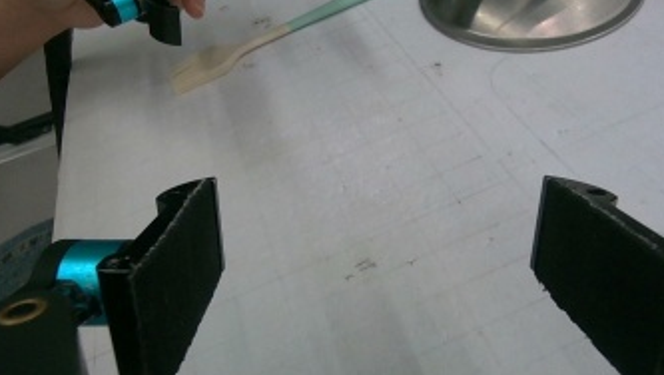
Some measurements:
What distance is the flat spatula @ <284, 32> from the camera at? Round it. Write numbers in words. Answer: Thirteen inches.
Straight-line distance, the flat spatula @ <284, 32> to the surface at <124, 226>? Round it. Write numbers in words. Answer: Seven inches.
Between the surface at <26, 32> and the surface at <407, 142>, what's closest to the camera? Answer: The surface at <407, 142>.
